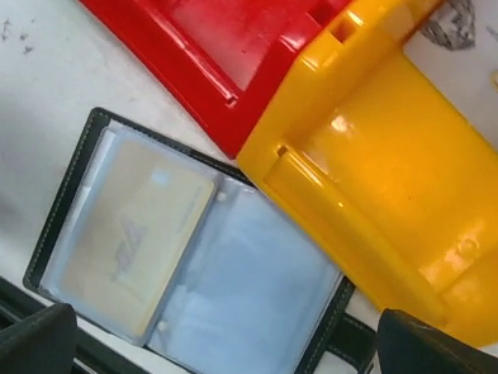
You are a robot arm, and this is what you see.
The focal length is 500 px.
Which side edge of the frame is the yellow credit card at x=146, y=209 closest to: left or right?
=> left
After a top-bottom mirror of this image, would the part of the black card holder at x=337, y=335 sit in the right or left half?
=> right
